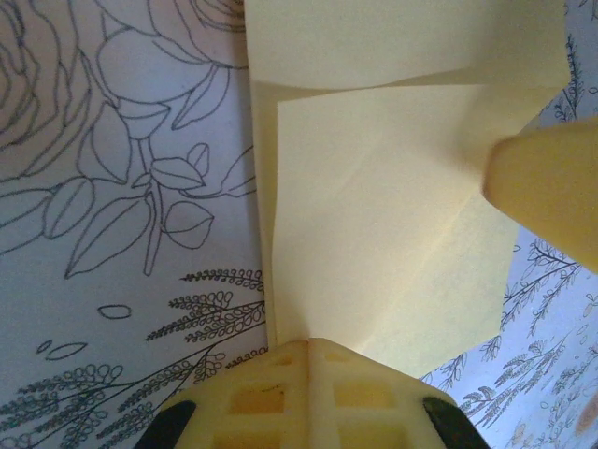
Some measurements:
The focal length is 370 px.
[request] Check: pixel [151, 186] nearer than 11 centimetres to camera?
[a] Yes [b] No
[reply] a
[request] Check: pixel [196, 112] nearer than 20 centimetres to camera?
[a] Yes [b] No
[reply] a
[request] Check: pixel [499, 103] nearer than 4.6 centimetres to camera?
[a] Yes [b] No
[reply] b
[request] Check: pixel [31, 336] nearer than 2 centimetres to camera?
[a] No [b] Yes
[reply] a
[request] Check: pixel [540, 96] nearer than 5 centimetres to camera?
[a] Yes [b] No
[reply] b
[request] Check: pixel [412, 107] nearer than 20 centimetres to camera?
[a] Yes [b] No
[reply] a
